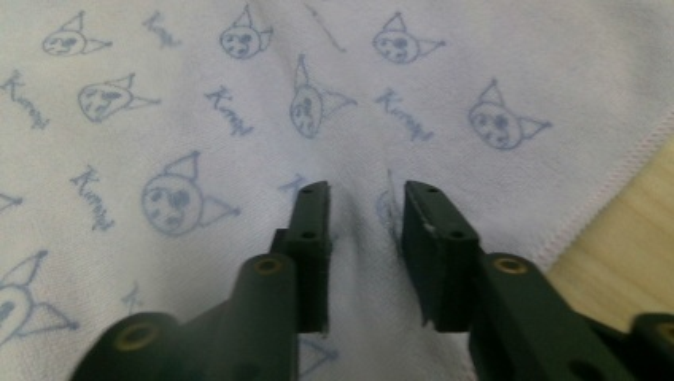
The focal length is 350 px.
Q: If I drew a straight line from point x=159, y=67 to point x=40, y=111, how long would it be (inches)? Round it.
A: 2 in
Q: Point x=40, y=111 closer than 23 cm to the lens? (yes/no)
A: yes
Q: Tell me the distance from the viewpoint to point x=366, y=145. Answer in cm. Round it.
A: 13 cm
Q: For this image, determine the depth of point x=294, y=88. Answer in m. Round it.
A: 0.15 m
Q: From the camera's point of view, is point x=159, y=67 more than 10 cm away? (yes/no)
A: yes
